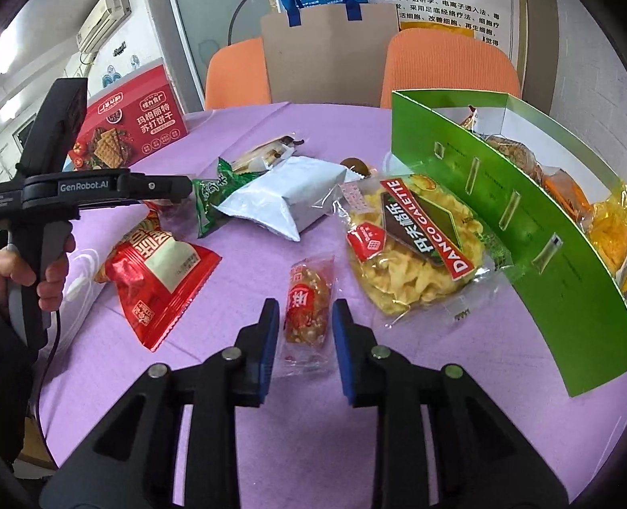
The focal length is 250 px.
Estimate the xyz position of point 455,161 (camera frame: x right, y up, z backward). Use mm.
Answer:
(102, 65, -146)

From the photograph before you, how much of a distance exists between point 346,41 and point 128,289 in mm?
735

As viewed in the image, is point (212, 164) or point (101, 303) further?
point (212, 164)

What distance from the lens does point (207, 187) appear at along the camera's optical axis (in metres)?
0.179

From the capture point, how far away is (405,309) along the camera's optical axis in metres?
0.119

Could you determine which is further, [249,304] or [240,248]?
[240,248]

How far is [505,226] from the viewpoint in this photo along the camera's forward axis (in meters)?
0.120

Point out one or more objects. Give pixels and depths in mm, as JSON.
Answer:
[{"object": "open green box", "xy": [495, 216], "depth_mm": 126}, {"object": "green candy pack", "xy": [213, 196], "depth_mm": 180}, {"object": "yellow galette bag", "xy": [411, 248], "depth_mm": 117}, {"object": "white pouch", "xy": [283, 192], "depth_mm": 153}, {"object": "small red-wrapped snack", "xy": [307, 308], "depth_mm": 120}]

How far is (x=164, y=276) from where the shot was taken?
0.458 ft

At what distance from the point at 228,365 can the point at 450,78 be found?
0.640 meters

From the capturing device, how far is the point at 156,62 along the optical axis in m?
0.284

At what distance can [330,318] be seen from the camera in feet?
0.427

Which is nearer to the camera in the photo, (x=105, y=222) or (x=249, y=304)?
(x=249, y=304)

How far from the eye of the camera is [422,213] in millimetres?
134

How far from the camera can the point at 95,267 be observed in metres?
0.186

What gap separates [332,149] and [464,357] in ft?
0.756

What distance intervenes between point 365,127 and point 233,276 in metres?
0.244

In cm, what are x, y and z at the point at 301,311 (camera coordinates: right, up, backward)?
(-0.6, -2.8, -11.9)
